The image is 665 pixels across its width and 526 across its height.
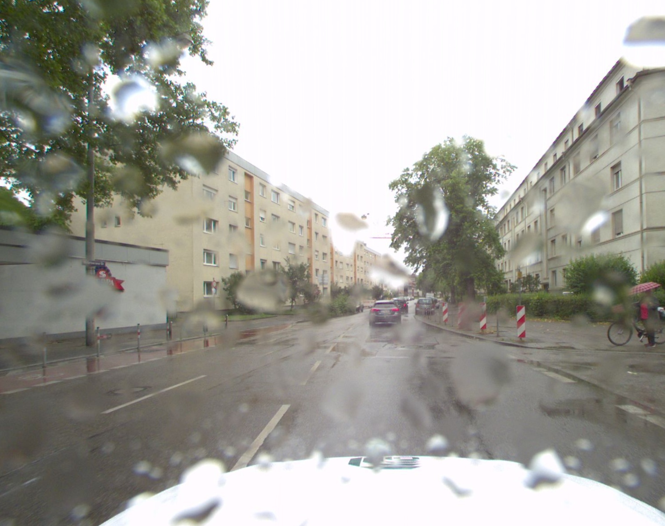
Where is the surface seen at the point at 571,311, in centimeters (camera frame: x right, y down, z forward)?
(1181, 231, 2009)

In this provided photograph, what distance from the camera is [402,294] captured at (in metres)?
22.8

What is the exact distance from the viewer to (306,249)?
206ft

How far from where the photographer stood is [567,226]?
36248 mm

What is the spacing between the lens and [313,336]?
59.1 ft

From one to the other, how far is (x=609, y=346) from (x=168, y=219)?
111 ft

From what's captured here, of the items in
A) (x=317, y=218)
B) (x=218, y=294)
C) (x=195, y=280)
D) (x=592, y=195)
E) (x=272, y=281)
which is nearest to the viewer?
(x=592, y=195)

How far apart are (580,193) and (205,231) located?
31.8 meters

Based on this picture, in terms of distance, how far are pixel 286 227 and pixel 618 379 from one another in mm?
50828

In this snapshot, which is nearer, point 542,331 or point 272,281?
point 542,331

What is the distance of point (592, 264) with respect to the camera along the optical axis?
69.3 ft

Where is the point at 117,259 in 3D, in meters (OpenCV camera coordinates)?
(-10.26, -0.10, 22.29)

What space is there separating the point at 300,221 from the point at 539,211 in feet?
101

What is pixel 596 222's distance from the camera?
30.3 m

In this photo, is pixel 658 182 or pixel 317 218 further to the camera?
pixel 317 218

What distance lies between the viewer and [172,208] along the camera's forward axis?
3772cm

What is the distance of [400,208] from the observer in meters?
40.5

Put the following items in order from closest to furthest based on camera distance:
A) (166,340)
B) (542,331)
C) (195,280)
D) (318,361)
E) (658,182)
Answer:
(318,361), (542,331), (166,340), (658,182), (195,280)

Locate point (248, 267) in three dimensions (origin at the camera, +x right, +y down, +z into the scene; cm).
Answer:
(-856, 52, 4666)

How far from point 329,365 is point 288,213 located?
160 feet

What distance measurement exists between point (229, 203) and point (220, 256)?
210 inches

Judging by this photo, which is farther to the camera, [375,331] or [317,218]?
[317,218]

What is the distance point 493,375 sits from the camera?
43.5 feet
